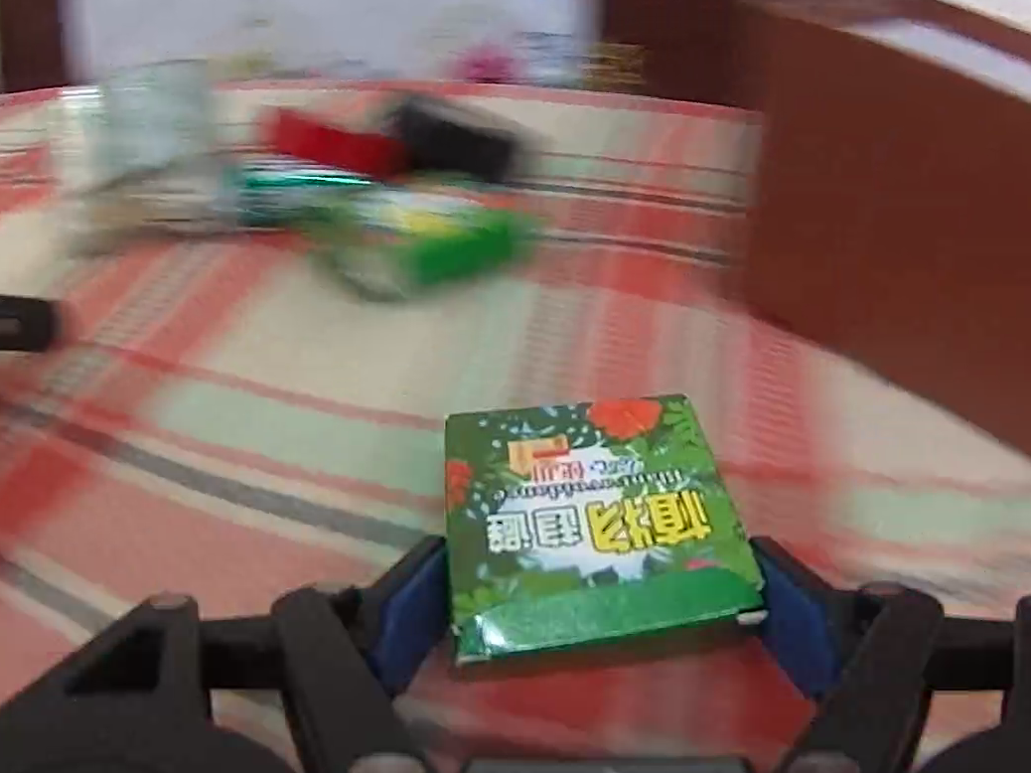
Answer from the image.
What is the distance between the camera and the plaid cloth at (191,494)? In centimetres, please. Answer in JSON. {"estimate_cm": 16.7}
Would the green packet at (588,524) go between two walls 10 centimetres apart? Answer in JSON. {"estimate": true}
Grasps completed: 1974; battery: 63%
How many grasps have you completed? 1974 grasps
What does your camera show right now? A small green box with floral artwork and Chinese characters sits between my gripper's fingers, with several blurry items behind it on a plaid cloth.
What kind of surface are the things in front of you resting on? A plaid cloth
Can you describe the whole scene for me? Between my dark gripper fingers is a green box printed with flowers, leaves and Chinese writing, which appears upside down from my view. Behind it, blurred on a red, cream and pale green plaid cloth, are a clear item, a red item, a black item and a green and yellow packet. A large brown, flat-sided object stands on the right.
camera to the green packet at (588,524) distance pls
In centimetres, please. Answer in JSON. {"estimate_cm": 12.8}
